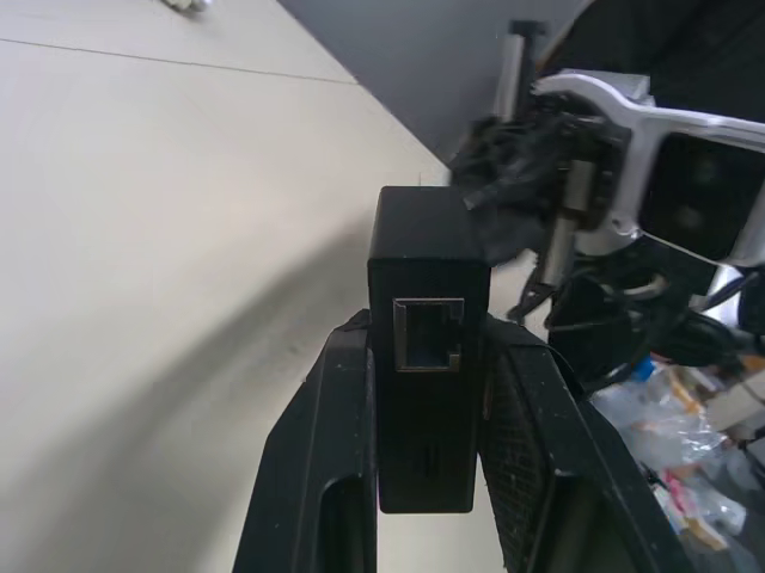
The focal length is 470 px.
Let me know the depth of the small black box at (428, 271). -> 3.1 in
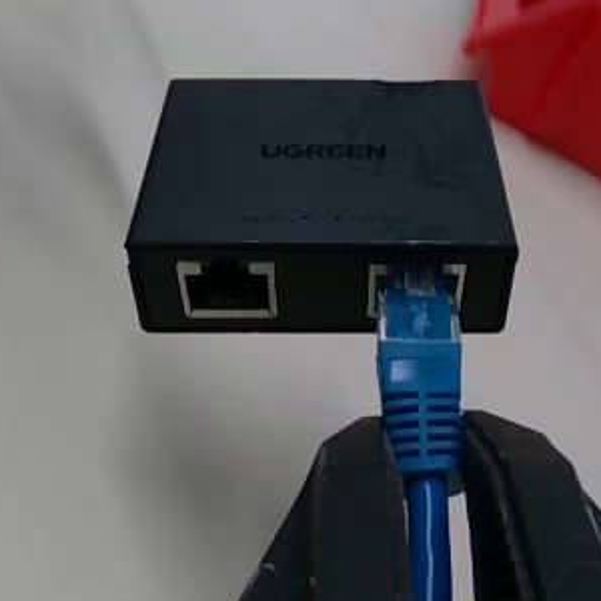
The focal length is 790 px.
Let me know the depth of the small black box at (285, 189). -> 4.7 in
